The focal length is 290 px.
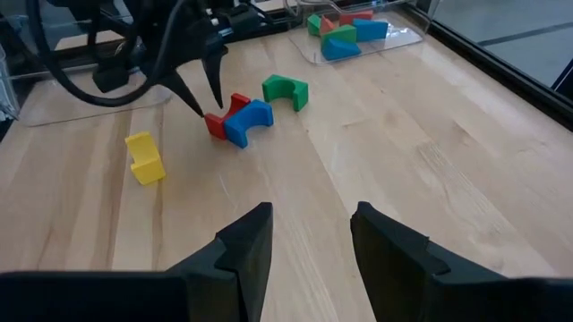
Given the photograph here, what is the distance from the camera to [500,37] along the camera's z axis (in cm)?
217.0

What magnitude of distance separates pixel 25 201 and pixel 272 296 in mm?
315

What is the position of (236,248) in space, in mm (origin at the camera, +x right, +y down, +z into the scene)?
(-12, 20, 68)

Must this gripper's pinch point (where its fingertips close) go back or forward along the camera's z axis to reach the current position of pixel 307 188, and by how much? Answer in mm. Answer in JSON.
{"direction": "forward", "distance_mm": 211}

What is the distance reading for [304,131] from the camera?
0.38 metres

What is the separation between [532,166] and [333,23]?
1.258ft

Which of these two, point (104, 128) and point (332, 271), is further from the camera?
point (104, 128)

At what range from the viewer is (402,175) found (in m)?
0.32

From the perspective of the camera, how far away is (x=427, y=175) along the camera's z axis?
1.047 feet

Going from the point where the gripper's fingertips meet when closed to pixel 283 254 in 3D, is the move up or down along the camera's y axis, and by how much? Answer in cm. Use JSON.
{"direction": "down", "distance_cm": 6.8}

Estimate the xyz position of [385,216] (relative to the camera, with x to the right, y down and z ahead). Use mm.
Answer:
(30, 17, 91)

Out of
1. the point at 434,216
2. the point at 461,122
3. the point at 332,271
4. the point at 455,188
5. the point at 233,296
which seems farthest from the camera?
the point at 461,122

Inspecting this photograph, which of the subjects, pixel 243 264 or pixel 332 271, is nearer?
pixel 243 264

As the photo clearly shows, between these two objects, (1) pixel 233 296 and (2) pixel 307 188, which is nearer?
(1) pixel 233 296

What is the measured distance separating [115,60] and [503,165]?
42.4cm

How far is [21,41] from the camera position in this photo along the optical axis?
1.598 feet

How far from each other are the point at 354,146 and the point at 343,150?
0.02 metres

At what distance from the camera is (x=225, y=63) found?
1.709 ft

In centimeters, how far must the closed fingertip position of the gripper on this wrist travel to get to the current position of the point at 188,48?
21.6

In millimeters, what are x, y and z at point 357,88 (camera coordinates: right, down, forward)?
(104, -110, 438)

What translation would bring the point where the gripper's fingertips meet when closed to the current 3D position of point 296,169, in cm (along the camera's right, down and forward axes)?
(-0.1, -1.0, 23.0)

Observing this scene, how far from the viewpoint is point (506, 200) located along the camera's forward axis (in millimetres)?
291

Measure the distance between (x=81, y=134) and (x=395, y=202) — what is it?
0.43 m

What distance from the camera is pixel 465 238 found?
10.52 inches

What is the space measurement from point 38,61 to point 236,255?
65.7 centimetres

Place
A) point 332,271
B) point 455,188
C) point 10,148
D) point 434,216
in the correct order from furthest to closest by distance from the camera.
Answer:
point 10,148
point 455,188
point 434,216
point 332,271

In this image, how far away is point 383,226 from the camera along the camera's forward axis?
8.3 centimetres
